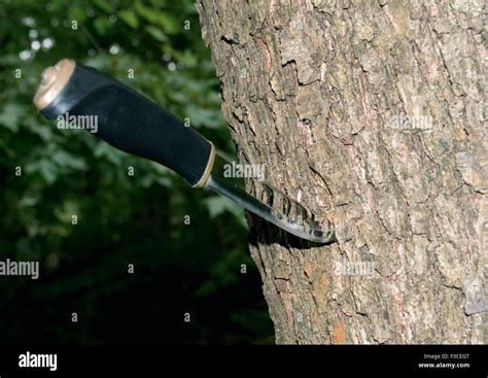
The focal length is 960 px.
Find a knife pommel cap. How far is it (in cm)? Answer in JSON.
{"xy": [53, 82], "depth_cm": 54.0}
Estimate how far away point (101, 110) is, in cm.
56.0
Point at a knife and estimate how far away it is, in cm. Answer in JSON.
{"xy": [166, 143], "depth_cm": 59.1}
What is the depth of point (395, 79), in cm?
61.1
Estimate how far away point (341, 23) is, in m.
0.620
